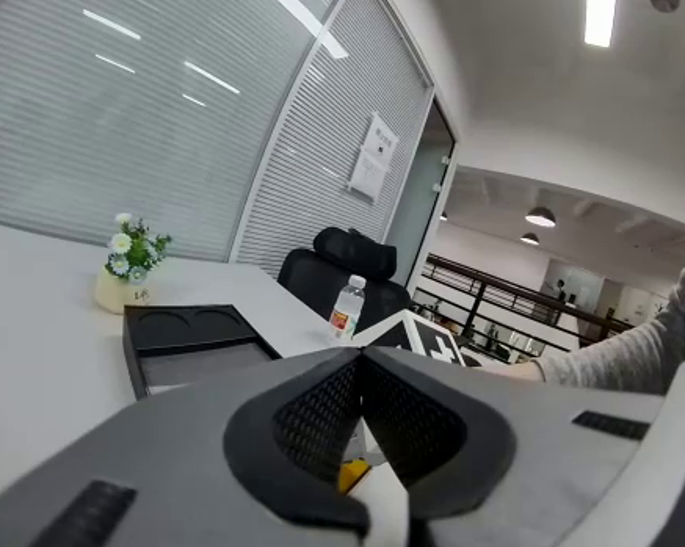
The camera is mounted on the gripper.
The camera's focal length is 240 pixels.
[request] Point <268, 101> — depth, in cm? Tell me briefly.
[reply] In this image, the depth of point <268, 101> is roughly 75 cm.
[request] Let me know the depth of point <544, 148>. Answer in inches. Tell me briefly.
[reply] The distance from the camera to point <544, 148> is 70 in.
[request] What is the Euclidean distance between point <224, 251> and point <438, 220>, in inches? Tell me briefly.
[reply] Going straight from point <224, 251> to point <438, 220> covers 83 in.
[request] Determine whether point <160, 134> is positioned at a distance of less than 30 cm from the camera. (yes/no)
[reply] No
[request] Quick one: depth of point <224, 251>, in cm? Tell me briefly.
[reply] The distance from the camera to point <224, 251> is 91 cm.
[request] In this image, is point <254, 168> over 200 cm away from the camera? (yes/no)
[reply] No
